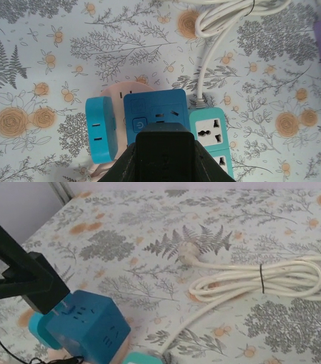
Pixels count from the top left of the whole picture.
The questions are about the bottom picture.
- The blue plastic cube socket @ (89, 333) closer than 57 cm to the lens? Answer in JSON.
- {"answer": true}
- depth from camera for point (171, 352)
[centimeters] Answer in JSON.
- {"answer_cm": 37.2}
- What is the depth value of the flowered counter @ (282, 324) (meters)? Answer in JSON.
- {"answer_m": 0.348}
